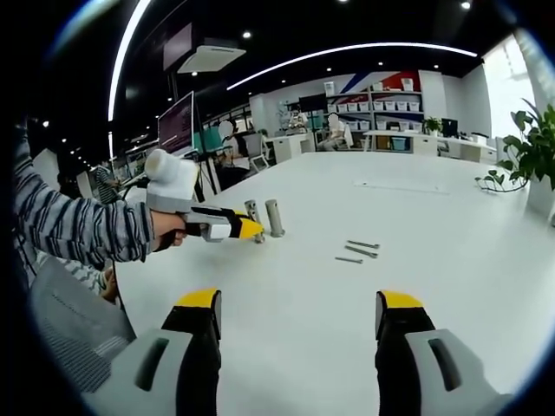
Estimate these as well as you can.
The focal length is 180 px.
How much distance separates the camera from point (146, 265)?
284 mm.
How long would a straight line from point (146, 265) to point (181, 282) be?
130 mm.
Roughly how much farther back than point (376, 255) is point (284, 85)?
4691 mm.
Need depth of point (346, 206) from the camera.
387 mm.
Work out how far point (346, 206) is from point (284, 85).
6131 mm.
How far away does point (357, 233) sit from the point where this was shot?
291 mm.
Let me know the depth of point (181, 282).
240 mm.
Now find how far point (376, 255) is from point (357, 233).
63 mm.
